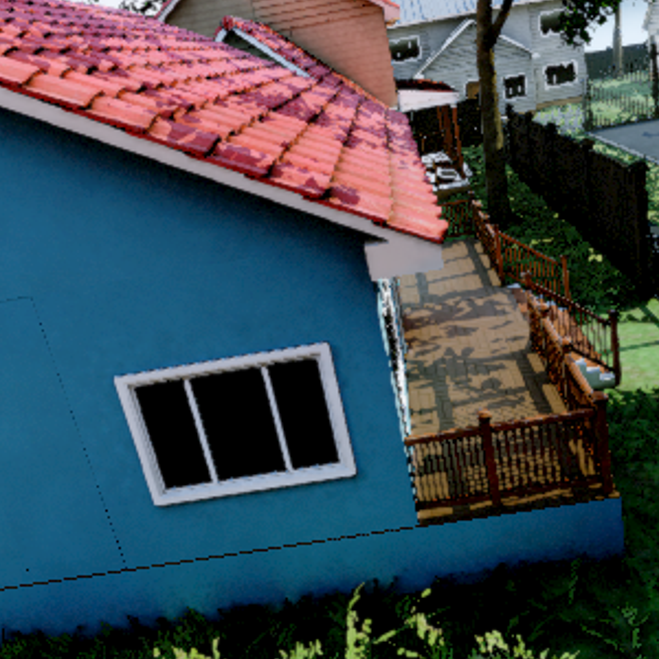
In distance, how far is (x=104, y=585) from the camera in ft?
25.1

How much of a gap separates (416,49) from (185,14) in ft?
71.1

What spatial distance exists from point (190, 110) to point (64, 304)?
212 cm

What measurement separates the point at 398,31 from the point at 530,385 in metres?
35.8

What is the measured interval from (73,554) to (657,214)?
1601 cm

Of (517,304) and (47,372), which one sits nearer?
(47,372)

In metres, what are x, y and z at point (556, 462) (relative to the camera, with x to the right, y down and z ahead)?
(2.47, 1.41, 7.55)

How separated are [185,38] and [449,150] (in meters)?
16.6

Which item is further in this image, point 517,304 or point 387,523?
point 517,304

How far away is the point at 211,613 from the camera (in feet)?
25.3

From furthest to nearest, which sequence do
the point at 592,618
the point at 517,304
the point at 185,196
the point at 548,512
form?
the point at 517,304 > the point at 548,512 > the point at 592,618 > the point at 185,196

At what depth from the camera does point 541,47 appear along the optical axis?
39.6 m

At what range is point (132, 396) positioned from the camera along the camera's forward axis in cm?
678

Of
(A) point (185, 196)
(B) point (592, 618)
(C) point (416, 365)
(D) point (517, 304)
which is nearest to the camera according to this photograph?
(A) point (185, 196)

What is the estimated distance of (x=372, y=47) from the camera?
22.0m

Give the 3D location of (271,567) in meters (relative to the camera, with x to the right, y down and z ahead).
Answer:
(-0.56, 2.39, 7.43)

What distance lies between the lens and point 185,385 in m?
6.70

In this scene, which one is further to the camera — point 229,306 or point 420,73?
point 420,73

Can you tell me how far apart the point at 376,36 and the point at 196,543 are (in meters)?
18.7

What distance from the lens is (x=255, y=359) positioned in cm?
651

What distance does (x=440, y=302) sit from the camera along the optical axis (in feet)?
41.5

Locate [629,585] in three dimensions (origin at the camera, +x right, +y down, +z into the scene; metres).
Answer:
(2.92, 2.45, 6.81)

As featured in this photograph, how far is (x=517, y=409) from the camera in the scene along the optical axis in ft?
28.6
